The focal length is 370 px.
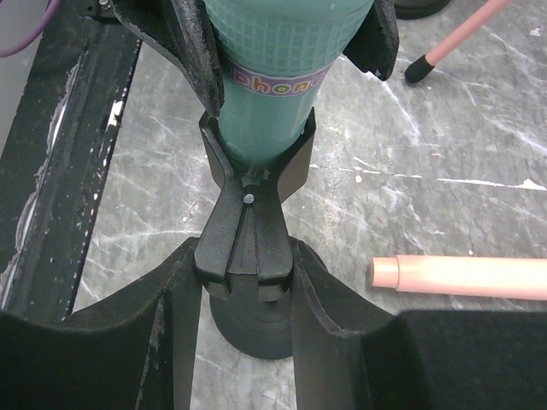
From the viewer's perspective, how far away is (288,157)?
15.1 cm

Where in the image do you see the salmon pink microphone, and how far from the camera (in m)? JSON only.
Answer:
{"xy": [490, 278], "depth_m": 0.306}

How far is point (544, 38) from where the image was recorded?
0.404m

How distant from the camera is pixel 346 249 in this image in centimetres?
34.9

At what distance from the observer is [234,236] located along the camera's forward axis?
0.133m

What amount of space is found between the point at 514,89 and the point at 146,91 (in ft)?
1.280

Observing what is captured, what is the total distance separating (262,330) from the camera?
32.6cm

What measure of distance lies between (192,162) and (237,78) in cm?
28.4

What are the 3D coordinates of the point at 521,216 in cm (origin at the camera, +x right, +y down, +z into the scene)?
(23.2, 1.1, 35.2)

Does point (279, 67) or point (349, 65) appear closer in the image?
point (279, 67)

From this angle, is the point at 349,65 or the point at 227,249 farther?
the point at 349,65

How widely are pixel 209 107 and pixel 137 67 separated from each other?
1.205 feet

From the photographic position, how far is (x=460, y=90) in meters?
0.390

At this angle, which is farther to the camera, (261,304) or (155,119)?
(155,119)

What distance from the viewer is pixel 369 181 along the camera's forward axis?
366mm

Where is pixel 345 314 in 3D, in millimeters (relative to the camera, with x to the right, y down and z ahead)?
(15, 22, 76)

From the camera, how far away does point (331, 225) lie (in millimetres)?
356

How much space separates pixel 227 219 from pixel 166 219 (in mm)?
243
